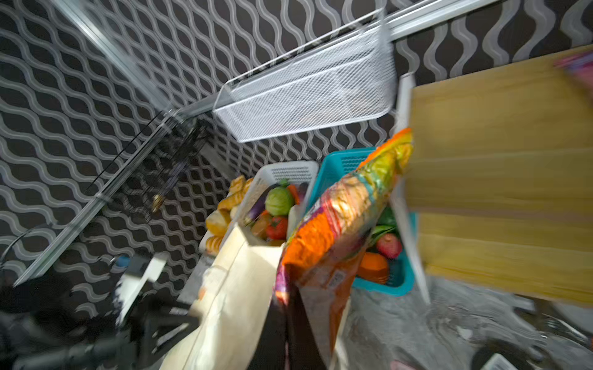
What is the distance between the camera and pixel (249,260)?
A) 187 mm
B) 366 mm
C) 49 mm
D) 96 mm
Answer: B
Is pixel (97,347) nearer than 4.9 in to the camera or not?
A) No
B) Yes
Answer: A
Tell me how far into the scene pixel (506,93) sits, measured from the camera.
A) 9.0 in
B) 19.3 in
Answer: A
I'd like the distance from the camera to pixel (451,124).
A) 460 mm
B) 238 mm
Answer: B
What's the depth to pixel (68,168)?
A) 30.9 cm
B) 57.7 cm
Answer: B
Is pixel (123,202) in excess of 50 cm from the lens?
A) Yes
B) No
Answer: A
